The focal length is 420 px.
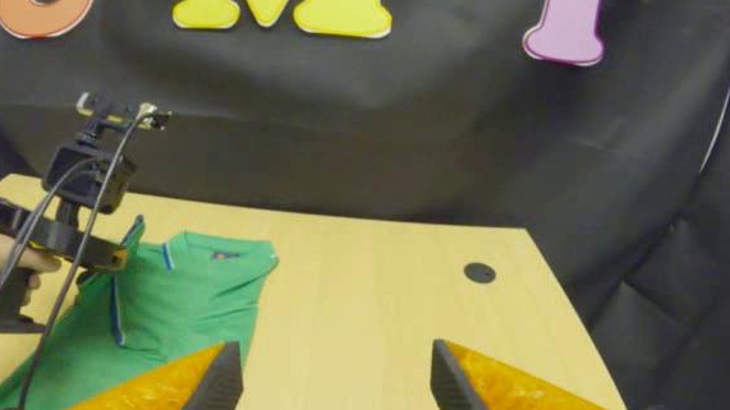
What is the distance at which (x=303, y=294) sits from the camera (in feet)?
1.77

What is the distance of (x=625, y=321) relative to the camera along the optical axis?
86.6 cm

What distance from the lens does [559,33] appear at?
56.9cm

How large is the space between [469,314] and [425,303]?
0.07 metres

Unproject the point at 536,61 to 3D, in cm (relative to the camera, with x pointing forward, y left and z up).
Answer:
(59.8, -28.9, 26.1)

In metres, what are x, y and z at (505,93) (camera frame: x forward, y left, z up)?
(0.629, -0.237, 0.204)

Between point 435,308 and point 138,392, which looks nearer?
point 138,392

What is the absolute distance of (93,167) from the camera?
0.28 metres

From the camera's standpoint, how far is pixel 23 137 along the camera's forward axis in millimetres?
615

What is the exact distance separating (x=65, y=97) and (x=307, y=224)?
53.8 cm

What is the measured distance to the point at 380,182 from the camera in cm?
71.9

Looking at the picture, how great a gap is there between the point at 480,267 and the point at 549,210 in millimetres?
243

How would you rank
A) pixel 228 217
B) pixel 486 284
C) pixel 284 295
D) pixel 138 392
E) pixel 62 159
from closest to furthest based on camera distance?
pixel 138 392 → pixel 62 159 → pixel 284 295 → pixel 486 284 → pixel 228 217

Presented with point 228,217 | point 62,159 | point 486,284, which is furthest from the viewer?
point 228,217

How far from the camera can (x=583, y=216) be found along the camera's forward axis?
30.67 inches

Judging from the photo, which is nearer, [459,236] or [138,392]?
[138,392]

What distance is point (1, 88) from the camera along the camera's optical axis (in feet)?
1.80

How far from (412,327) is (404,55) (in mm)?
448

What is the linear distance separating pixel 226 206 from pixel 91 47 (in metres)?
0.42

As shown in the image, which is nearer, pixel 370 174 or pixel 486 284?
pixel 486 284

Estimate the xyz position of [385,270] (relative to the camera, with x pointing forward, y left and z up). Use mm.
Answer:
(613, -32, -112)

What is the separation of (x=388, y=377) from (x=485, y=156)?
0.46 m

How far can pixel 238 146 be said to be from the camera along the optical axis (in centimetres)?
66.8
